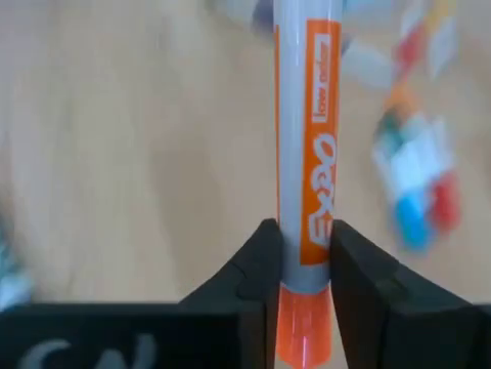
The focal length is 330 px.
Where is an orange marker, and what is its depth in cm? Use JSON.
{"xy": [307, 19], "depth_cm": 8.5}
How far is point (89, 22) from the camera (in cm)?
31.6
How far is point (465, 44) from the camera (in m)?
0.319
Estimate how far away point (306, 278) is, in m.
0.099
